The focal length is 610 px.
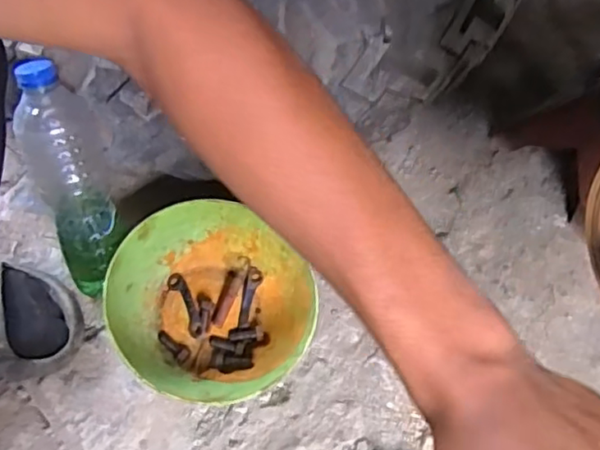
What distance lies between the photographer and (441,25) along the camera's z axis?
556 millimetres

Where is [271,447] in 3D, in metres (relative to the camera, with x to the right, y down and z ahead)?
(-0.027, 0.211, 0.574)

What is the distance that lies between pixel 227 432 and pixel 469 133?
0.455 m

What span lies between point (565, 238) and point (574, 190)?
6.0cm

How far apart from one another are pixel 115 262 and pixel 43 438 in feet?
0.574

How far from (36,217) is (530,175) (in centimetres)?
56.4

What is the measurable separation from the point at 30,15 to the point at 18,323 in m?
0.386

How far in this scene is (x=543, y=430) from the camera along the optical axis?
0.238m

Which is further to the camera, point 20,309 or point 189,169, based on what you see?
point 189,169

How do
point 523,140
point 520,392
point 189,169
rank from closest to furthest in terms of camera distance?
point 520,392 → point 189,169 → point 523,140

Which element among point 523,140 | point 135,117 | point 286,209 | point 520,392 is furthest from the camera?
point 523,140

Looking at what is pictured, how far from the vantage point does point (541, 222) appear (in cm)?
69.4

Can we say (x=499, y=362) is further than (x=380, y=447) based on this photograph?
No

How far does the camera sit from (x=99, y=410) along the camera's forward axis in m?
0.557

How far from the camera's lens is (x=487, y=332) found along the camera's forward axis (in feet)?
0.896

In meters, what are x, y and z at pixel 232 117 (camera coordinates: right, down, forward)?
(-0.032, -0.051, 0.286)

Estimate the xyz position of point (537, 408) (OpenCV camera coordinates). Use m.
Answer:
(0.096, 0.074, 0.248)

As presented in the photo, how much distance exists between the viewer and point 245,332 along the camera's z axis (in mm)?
619

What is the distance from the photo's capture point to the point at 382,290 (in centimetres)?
27.0

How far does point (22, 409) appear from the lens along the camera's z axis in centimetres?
56.5

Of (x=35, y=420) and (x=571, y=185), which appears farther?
(x=571, y=185)

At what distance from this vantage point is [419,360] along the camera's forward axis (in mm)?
268

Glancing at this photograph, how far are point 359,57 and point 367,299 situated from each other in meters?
0.319
